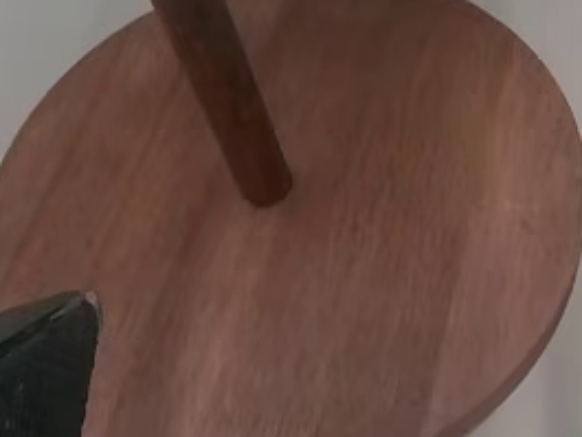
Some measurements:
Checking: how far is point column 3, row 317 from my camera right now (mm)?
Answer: 94 mm
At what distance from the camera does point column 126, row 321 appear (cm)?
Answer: 19.1 cm
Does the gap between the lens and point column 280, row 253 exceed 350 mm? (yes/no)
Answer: No
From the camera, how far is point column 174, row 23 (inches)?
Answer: 6.0 in
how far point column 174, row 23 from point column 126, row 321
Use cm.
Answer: 7.1 cm
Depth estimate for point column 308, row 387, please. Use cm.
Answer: 17.4 cm
